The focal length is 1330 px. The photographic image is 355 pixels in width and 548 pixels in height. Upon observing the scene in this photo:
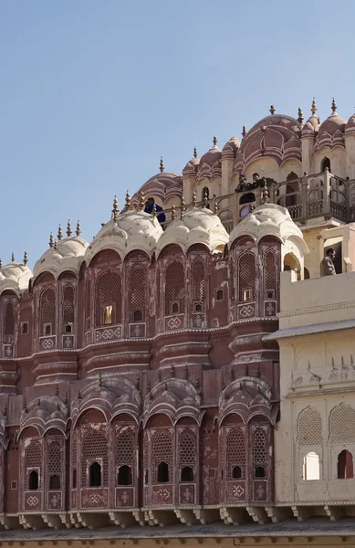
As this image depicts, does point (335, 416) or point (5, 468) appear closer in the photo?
point (335, 416)

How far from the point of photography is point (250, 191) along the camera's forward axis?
33438 mm

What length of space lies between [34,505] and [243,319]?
22.9 ft

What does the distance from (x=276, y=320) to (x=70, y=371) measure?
619 cm

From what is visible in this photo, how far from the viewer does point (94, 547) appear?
30281 millimetres

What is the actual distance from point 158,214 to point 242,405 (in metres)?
9.56

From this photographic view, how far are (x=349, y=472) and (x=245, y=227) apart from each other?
5996 millimetres

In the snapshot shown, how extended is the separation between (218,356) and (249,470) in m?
3.27

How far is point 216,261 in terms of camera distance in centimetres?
2997

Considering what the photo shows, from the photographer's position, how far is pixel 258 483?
2720 cm

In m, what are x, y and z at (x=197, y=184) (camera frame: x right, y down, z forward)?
(0.56, -2.47, 37.03)

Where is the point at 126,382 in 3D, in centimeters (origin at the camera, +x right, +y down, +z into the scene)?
(-116, 246, 3036)

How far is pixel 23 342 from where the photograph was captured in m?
33.7

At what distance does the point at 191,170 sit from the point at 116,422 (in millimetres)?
10040

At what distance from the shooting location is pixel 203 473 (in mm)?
28516

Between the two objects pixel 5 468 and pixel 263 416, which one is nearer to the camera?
pixel 263 416

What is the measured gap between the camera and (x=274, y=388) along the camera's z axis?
27.7m

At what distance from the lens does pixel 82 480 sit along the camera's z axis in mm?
30141

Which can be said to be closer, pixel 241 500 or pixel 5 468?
pixel 241 500

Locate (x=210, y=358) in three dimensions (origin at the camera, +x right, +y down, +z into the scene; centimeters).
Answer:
(73, 189, 2977)

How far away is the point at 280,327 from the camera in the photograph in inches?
1093
